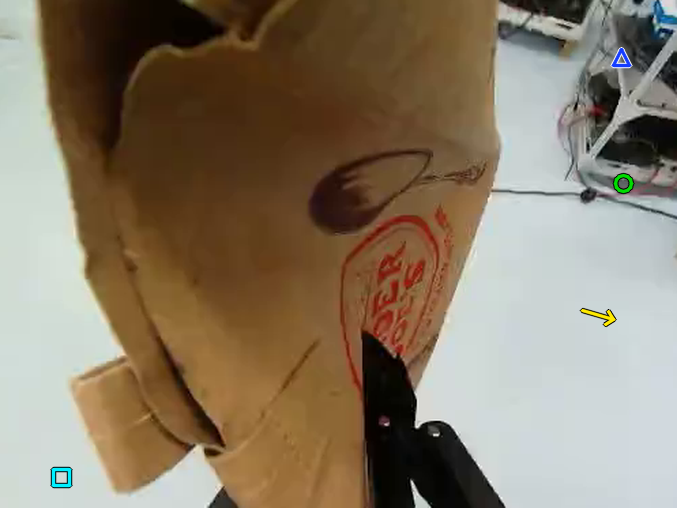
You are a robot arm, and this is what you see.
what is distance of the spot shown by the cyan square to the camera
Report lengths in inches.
32.0
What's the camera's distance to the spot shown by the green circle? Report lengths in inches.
48.4
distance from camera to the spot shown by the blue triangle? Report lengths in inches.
43.8
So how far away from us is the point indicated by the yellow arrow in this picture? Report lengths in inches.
37.1
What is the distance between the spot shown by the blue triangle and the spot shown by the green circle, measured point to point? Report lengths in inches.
17.0
